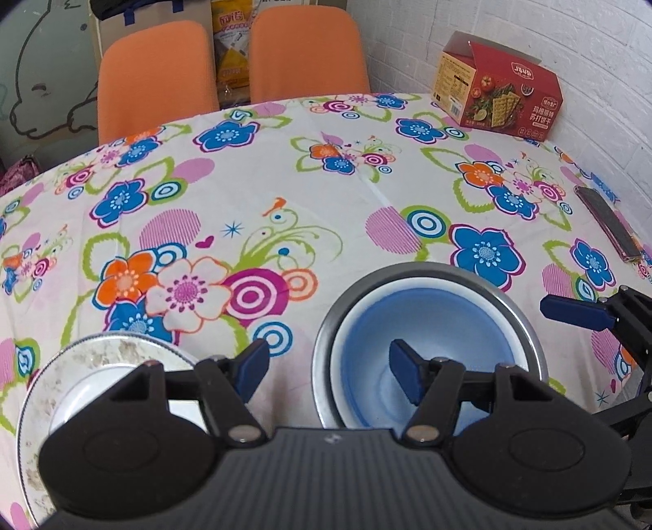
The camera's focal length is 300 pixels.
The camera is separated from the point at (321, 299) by 0.22 m.
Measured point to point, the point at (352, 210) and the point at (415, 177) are 0.10 m apart.
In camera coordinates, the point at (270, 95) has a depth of 0.76 m.
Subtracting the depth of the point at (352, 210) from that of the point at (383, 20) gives 0.53 m.
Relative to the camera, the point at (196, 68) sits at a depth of 0.61 m.
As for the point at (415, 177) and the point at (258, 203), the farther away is the point at (415, 177).
